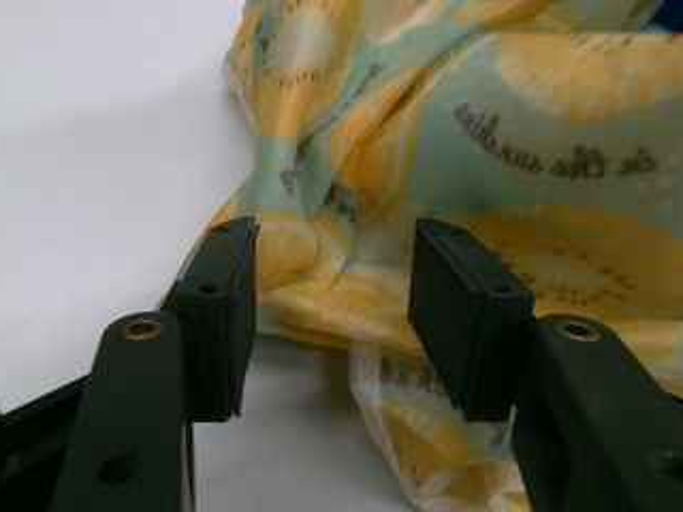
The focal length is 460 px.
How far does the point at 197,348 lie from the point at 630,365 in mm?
65

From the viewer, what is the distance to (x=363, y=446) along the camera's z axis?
0.422 ft

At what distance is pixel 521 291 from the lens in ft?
0.257

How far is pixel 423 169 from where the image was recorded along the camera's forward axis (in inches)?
4.20

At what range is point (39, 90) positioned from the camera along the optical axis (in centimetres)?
19.1

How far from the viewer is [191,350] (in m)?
0.076

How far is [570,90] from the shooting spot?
0.093 m

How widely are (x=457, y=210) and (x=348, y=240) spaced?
0.029 metres

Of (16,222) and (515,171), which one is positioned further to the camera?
(16,222)

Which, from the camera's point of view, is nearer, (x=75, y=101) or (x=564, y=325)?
(x=564, y=325)

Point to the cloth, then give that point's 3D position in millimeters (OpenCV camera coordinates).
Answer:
(547, 214), at (44, -9, 104)

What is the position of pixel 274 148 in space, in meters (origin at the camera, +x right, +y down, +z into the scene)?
(-0.017, -0.026, 0.113)

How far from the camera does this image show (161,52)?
20.8 cm

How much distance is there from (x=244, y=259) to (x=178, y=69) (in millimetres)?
152

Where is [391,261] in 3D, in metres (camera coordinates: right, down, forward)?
(0.013, 0.001, 0.123)

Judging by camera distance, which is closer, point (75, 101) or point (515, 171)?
point (515, 171)

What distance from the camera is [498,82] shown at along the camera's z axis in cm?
9.8

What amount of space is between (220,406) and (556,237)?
0.249 feet
